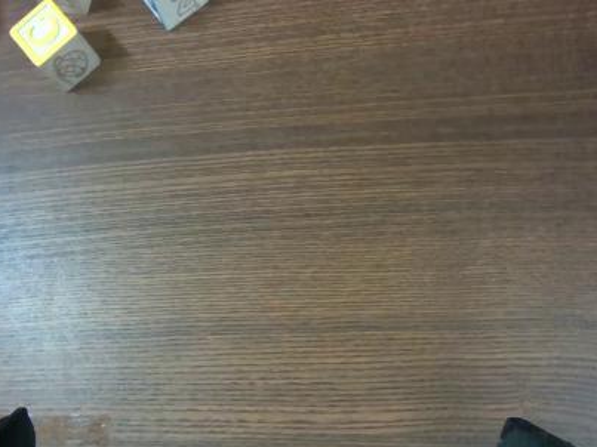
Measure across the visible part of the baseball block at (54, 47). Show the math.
Physical size ≈ 3.0 cm
Opposite edges: (34, 64), (76, 29)
Size in the image = √((76 − 34)² + (64 − 29)²) = 55 px
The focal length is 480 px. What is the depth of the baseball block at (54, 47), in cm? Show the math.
Distance = focal length × physical size / size in the image = 480 × 3.0 / 55 = 26.2 cm
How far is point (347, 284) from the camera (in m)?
0.253
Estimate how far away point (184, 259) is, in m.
0.264
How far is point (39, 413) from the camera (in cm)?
26.2
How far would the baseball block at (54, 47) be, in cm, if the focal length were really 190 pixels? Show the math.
Distance = focal length × physical size / size in the image = 190 × 3.0 / 55 = 10.4 cm
